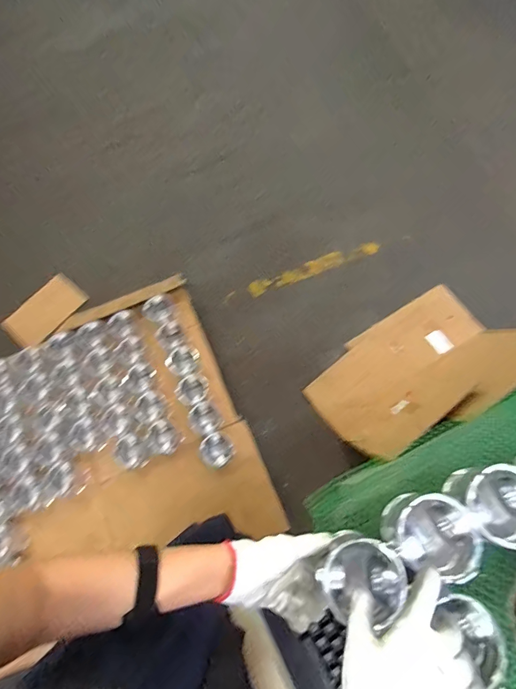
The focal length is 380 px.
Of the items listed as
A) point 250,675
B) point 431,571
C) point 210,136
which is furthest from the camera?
point 210,136

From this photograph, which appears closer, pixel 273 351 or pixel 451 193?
pixel 273 351

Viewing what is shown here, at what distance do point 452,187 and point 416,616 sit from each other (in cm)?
232.5

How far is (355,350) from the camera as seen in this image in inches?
56.37

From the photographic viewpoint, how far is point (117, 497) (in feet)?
3.702

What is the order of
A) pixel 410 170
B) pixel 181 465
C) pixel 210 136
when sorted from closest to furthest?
pixel 181 465 < pixel 210 136 < pixel 410 170

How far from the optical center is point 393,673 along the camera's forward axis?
0.329 metres

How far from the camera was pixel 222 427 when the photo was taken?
1212 millimetres

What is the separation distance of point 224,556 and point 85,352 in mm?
1047

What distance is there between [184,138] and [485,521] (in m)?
1.924

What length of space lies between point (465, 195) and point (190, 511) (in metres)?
2.163

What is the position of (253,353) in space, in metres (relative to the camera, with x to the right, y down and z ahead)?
(-0.016, 0.034, 1.485)

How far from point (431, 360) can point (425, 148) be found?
1349 millimetres

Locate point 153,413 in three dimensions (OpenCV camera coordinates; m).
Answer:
(-0.324, 0.214, 1.193)

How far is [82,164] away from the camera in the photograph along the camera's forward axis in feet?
5.049

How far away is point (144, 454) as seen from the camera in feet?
3.881

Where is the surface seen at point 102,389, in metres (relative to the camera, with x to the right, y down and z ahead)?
(-0.504, 0.147, 1.243)

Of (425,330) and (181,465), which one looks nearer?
(181,465)

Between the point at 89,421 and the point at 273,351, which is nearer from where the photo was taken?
the point at 89,421

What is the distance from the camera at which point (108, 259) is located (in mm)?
1883

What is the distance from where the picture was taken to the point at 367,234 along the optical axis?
2.321 meters

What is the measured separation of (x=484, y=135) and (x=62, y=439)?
2.458 meters

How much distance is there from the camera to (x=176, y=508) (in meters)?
1.161
